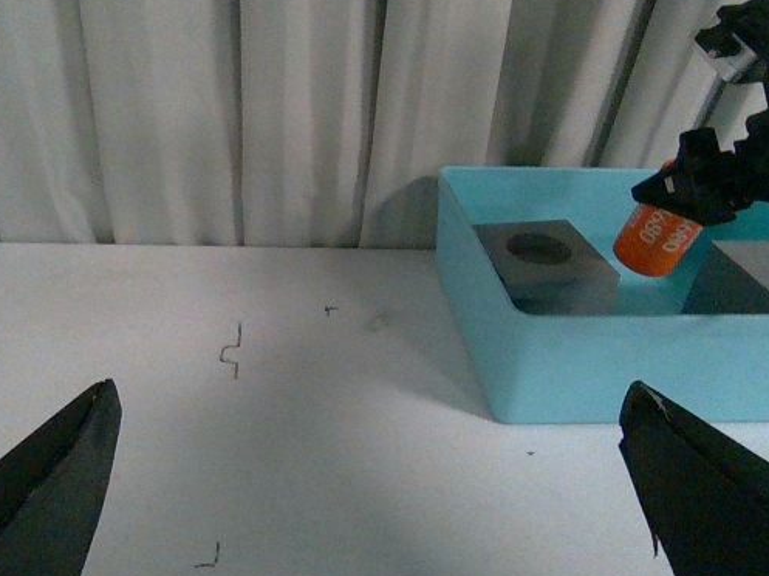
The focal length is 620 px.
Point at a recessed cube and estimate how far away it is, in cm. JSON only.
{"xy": [743, 276], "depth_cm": 47.0}
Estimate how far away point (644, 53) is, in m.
0.537
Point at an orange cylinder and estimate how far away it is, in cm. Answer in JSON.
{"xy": [653, 240], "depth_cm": 40.7}
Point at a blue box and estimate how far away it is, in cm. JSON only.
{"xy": [546, 369], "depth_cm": 40.8}
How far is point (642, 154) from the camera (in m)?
0.582
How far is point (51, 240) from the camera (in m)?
0.649
